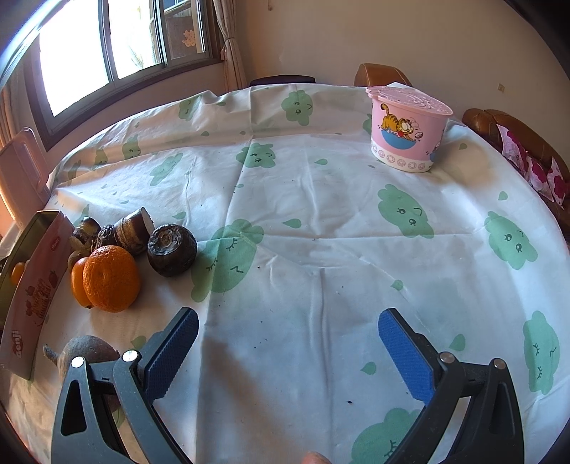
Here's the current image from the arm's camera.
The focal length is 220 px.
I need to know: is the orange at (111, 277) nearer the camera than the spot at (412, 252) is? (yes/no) Yes
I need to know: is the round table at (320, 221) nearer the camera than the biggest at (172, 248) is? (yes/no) No
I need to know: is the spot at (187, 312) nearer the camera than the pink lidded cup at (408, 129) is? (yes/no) Yes
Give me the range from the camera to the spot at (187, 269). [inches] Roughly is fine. 6
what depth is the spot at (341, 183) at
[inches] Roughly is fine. 8
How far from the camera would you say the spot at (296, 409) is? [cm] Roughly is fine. 9
